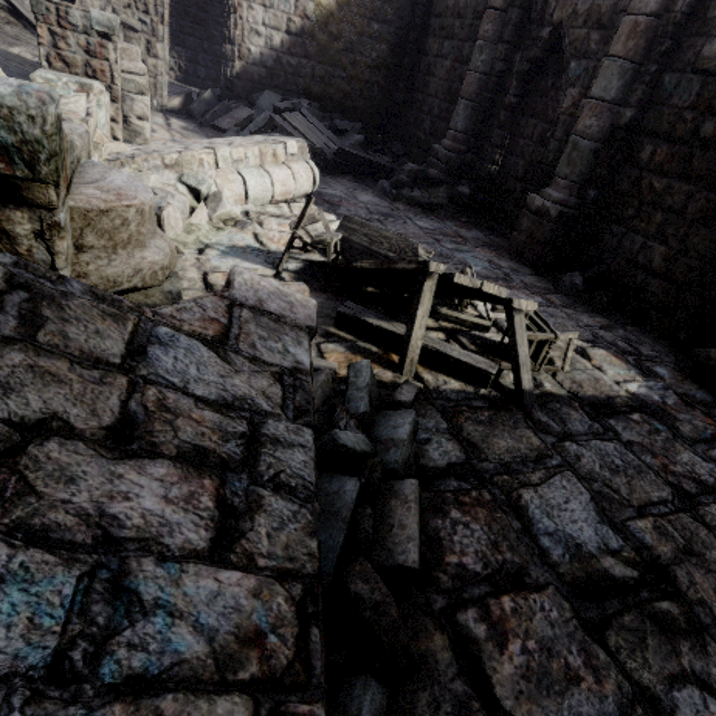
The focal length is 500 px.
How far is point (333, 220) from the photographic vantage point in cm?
980

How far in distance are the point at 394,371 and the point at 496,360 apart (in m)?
1.54

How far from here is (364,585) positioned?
2353 millimetres

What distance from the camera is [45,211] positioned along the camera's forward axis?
211cm

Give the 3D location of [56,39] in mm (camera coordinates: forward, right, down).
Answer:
(9772, -5403, -5629)

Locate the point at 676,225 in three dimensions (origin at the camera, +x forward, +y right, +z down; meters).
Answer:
(8.29, 5.24, -2.12)

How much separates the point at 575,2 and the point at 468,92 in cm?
294

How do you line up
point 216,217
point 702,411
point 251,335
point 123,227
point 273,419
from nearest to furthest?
point 273,419
point 251,335
point 123,227
point 702,411
point 216,217

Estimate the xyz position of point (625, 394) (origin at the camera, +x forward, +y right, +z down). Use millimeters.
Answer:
(5970, 3280, 476)

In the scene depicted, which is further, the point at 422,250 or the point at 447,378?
the point at 422,250

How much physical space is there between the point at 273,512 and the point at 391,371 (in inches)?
141

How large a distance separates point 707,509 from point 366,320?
378cm

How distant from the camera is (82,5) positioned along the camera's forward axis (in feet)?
42.8

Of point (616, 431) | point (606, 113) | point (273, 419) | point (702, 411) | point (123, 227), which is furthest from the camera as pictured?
point (606, 113)

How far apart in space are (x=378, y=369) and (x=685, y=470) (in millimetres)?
3232

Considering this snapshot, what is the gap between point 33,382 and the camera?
5.14ft

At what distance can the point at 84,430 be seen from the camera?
153cm

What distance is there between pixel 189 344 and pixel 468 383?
3.78m

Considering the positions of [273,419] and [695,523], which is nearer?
[273,419]

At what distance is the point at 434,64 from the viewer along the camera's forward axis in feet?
51.4

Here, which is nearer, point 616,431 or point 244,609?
point 244,609

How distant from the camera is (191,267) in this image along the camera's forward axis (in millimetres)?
6326

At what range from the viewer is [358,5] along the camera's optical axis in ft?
52.6
